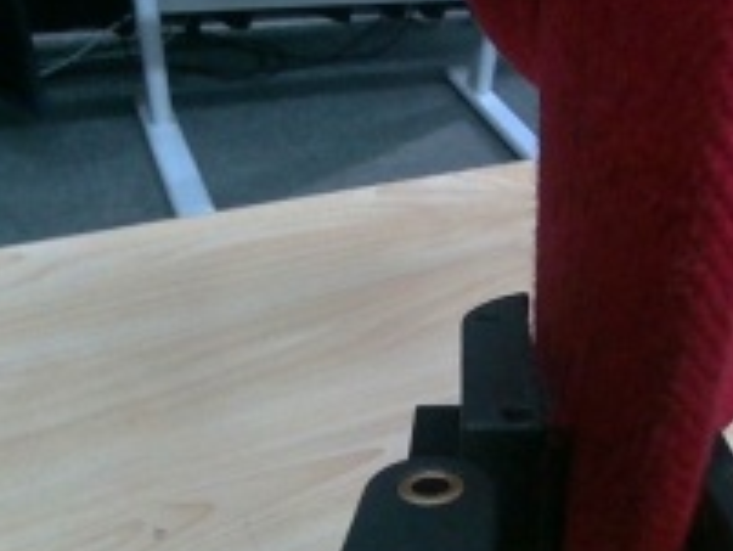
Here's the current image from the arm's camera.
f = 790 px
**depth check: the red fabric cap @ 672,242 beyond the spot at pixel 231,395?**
nope

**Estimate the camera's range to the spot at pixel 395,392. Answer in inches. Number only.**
14.3

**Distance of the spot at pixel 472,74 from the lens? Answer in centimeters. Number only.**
193.6

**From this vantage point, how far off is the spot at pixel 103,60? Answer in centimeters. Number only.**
199.3

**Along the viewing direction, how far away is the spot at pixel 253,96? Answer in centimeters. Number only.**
190.0

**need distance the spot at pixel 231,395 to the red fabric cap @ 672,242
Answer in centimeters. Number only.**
31.3

